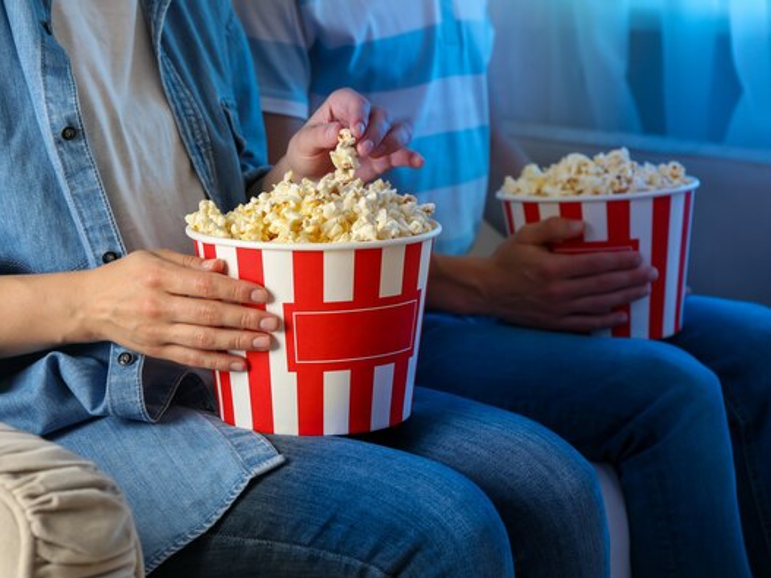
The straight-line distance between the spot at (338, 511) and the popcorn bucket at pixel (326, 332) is 0.5 ft.
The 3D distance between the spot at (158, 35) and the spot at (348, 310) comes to 1.2 ft.
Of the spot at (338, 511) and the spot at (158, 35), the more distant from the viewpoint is the spot at (158, 35).
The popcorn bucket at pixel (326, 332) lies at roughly 4.5 ft from the camera.
